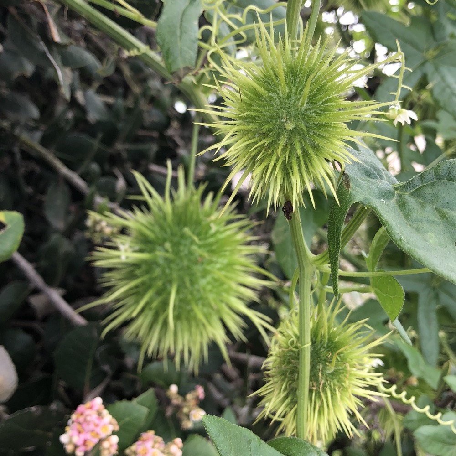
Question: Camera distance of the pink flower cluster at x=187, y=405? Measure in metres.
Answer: The camera is 0.287 m from the pink flower cluster at x=187, y=405.

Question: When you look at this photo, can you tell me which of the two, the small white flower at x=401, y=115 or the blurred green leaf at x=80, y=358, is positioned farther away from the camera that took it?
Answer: The blurred green leaf is the more distant one.

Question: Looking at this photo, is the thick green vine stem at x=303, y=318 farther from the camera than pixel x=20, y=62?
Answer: No.

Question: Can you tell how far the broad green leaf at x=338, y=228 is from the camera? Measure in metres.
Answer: The depth is 0.192 m.

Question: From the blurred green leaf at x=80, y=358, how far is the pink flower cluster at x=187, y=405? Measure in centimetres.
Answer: Around 6.0 cm, point to point.

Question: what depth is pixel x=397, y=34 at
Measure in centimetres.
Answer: About 29.8 cm from the camera.

